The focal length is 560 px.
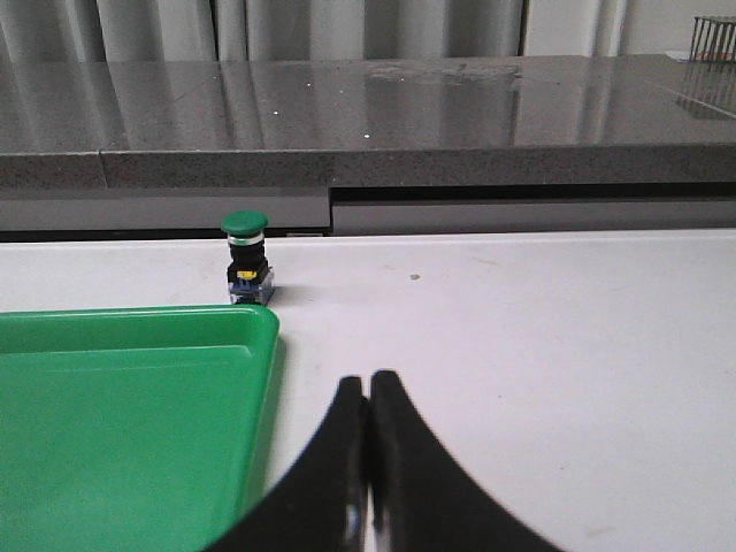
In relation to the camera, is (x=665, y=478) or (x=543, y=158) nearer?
(x=665, y=478)

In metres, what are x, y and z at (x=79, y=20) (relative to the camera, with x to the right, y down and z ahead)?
(-0.546, -0.466, 1.098)

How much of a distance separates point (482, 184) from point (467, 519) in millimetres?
534

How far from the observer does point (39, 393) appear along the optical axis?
38.8cm

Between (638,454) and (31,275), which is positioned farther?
(31,275)

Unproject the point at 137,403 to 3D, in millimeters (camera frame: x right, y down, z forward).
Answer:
(-150, 93, 378)

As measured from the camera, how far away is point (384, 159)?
1.855 feet

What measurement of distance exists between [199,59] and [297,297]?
0.798 m

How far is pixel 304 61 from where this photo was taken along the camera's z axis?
1.085 metres

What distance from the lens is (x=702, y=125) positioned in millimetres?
620

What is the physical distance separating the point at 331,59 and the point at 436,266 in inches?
30.02

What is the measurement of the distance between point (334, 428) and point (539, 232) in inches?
22.01

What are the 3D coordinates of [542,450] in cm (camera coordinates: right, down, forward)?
(10.6, 11.2, 33.9)

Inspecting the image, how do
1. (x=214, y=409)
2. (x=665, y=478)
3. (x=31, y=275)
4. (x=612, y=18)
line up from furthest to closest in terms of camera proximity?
1. (x=612, y=18)
2. (x=31, y=275)
3. (x=214, y=409)
4. (x=665, y=478)

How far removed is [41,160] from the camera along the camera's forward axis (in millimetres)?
564

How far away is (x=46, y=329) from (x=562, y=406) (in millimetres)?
374

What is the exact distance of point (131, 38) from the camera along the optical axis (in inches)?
44.42

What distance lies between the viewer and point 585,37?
1101mm

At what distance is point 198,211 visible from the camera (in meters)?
0.603

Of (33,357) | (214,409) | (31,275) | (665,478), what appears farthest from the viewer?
(31,275)

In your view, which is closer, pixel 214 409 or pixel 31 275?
pixel 214 409

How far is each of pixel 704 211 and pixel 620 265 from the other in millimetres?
146

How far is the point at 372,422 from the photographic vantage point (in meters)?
0.092
